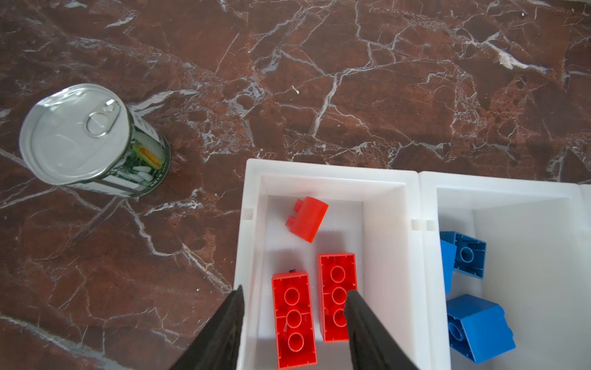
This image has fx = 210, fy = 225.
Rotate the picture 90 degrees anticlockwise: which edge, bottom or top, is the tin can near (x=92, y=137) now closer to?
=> bottom
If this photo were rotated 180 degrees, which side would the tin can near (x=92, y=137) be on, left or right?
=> right
